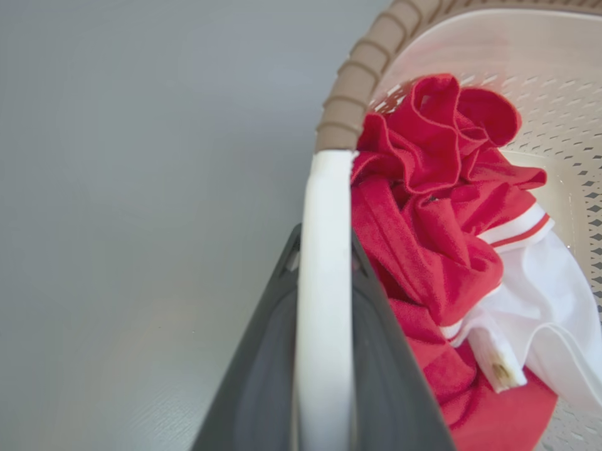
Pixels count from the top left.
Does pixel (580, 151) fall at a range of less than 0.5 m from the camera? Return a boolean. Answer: true
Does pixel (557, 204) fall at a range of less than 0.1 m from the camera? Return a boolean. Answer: false
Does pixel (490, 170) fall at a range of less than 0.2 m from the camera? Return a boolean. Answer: true
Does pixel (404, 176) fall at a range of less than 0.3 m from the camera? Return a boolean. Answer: true
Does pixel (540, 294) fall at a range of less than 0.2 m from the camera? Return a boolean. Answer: true
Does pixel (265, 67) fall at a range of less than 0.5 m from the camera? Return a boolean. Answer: true
